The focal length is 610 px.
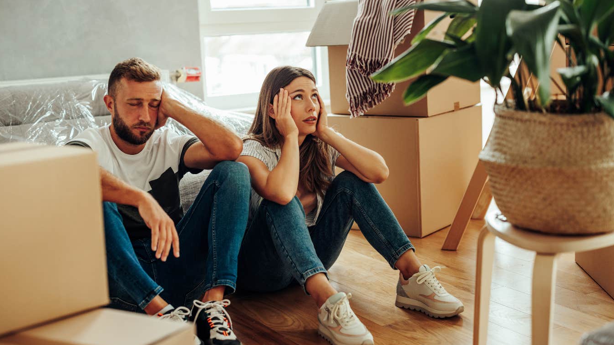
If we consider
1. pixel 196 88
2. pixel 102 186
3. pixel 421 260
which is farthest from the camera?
pixel 196 88

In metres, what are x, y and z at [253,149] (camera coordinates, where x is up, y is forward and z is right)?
(0.07, 1.77, -0.16)

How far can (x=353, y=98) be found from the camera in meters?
2.33

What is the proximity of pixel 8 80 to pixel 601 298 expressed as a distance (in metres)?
2.25

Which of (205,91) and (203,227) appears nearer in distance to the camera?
(203,227)

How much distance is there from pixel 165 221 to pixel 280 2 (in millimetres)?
2256

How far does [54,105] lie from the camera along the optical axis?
214cm

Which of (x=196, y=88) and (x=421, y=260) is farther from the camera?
(x=196, y=88)

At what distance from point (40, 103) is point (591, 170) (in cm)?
184

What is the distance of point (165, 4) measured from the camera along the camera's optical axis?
9.03 feet

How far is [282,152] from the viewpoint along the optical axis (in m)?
1.73

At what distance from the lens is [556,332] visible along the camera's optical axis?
1.55 m

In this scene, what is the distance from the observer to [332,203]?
70.1 inches

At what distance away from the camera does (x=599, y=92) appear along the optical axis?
1022mm

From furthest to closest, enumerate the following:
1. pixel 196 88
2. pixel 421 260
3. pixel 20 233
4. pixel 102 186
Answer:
pixel 196 88
pixel 421 260
pixel 102 186
pixel 20 233

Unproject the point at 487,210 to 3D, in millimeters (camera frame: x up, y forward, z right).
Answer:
(-171, 2729, 805)

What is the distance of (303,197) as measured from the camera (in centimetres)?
189

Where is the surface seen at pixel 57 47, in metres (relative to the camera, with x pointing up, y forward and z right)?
(0.51, 2.51, -1.02)

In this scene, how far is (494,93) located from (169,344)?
4.73 metres

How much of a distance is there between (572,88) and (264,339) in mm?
1014

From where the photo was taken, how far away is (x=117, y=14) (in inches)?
103

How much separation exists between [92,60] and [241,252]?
130 centimetres
